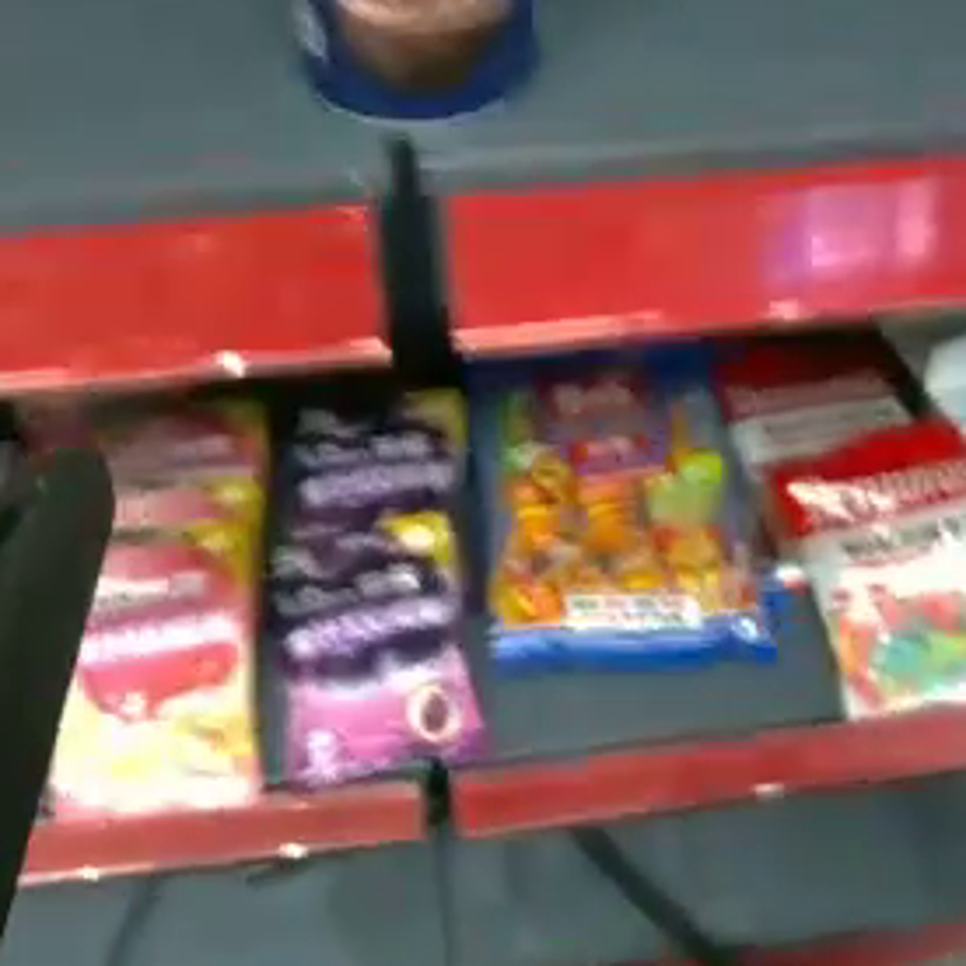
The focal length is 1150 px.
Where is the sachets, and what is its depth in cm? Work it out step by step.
Pixel: (372, 589)
Opposite edges: (264, 588), (463, 574)
Size in pixels = √((463 − 264)² + (588 − 574)²) = 199 px
Real size ≈ 11.5 cm
Distance = focal length × real size / size in pixels = 1150 × 11.5 / 199 = 66.5 cm
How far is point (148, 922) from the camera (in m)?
0.943
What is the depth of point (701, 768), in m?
0.642
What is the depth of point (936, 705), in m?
0.646
